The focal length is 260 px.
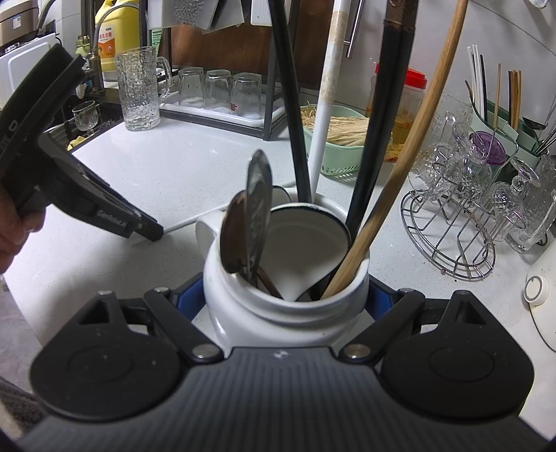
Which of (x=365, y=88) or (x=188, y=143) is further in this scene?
(x=365, y=88)

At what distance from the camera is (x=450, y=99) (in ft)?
1.021

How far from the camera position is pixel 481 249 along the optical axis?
0.285 metres

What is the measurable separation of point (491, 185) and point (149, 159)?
1.641ft

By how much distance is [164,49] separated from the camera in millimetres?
438

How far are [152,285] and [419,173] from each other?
0.343 meters

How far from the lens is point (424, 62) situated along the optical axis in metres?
0.360

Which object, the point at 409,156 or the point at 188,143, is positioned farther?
the point at 188,143

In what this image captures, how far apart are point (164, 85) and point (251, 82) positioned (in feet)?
0.629

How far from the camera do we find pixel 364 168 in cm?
7.4

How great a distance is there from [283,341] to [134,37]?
95.3 centimetres

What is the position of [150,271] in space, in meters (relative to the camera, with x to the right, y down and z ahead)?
(-0.127, 0.055, 0.223)

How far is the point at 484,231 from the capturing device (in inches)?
11.59

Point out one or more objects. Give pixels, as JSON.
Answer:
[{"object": "white holder", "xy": [288, 299]}]

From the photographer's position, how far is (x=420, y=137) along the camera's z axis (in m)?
0.073

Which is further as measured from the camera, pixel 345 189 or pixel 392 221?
pixel 345 189

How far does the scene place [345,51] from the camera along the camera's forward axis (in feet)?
1.265

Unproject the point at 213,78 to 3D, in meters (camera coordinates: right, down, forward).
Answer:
(-0.130, -0.260, 0.432)
